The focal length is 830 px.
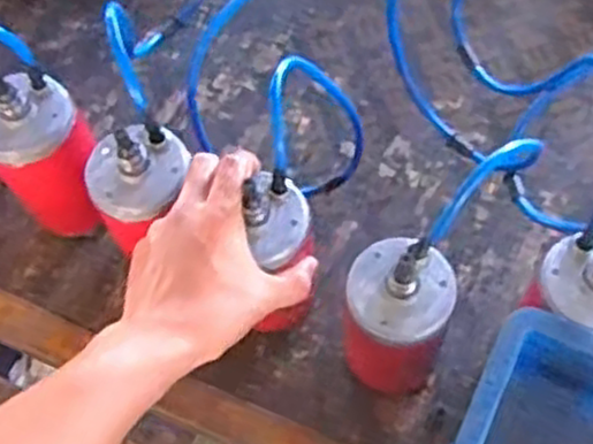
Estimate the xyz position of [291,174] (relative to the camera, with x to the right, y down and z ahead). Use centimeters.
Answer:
(-0.4, -4.2, 74.4)

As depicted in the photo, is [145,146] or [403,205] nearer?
[145,146]

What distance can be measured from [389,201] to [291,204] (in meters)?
0.176

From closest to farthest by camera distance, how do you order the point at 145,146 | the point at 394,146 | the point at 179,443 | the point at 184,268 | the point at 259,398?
the point at 184,268
the point at 145,146
the point at 259,398
the point at 394,146
the point at 179,443

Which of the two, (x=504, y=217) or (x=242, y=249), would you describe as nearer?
(x=242, y=249)

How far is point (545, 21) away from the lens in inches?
31.46

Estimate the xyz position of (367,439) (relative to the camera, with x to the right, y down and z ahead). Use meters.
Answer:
(0.055, 0.169, 0.641)

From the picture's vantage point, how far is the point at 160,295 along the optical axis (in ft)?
1.738

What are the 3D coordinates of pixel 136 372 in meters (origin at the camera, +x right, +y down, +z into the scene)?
(-0.090, 0.085, 0.478)

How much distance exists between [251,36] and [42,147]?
0.265 metres

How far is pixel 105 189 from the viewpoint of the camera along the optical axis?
1.958 feet

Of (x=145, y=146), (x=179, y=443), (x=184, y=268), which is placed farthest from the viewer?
(x=179, y=443)

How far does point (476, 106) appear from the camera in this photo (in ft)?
2.519

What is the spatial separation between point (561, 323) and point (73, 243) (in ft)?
1.375

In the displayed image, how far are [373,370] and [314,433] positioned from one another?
6.8 cm

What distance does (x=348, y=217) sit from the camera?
0.727m

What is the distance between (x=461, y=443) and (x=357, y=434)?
0.499 feet

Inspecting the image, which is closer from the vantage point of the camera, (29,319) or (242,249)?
(242,249)

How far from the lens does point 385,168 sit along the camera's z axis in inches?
29.33

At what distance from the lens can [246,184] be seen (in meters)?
0.546

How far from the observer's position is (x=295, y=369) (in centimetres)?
67.3

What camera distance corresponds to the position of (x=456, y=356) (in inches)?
26.27

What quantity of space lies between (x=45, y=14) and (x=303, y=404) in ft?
1.549
